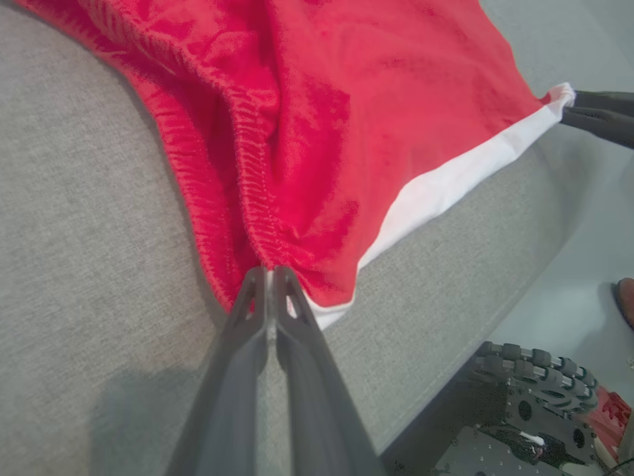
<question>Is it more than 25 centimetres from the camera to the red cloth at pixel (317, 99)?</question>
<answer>No.</answer>
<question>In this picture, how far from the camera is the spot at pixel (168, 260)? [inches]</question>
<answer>It's about 4.7 inches away.</answer>
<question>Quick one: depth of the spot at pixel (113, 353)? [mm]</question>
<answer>Estimated at 102 millimetres.</answer>
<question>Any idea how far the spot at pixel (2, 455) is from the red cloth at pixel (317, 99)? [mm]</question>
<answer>166 millimetres</answer>
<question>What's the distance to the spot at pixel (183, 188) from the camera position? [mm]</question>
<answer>I'd estimate 125 millimetres.</answer>
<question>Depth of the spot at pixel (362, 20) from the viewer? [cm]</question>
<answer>About 19.6 centimetres from the camera.</answer>
